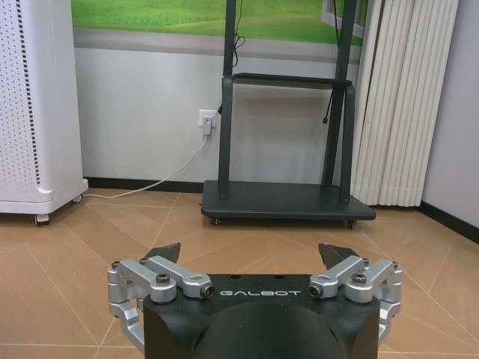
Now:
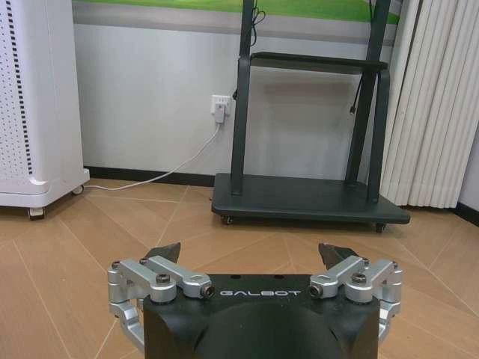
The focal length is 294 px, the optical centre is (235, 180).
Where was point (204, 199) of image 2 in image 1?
[194, 204]
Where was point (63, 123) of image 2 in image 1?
[66, 137]
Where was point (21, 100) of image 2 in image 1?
[30, 119]
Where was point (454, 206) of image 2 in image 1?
[418, 204]
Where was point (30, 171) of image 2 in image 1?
[38, 181]
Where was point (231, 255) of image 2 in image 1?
[219, 250]
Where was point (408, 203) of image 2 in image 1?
[378, 202]
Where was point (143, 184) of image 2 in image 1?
[137, 192]
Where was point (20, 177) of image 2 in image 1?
[29, 187]
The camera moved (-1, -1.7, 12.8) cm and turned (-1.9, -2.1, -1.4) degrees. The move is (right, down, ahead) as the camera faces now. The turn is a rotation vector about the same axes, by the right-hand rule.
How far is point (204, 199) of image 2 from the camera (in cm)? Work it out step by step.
Same point in image 1: (194, 204)
Lens distortion: small
With the camera's turn undone = (194, 204) rotated by (1.9, 2.1, 1.4) degrees = (205, 193)
Shift in y = 193 - 199 = -6 px, too small to triangulate
Depth by eye ≈ 127.2 cm
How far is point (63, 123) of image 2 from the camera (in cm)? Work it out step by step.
Same point in image 1: (66, 137)
Lens distortion: small
With the camera's turn undone = (66, 137) rotated by (1.9, 2.1, 1.4) degrees = (80, 124)
Shift in x = 80 - 63 = 17 px
Pixels from centre = 80 - 235 = -155 px
Depth = (focal length * move right - pixels from centre * move ahead) / shift = (294 * (-1) - (-155) * 12.8) / 17 = (-294 - (-1984)) / 17 = 1690 / 17 = 99.4 cm
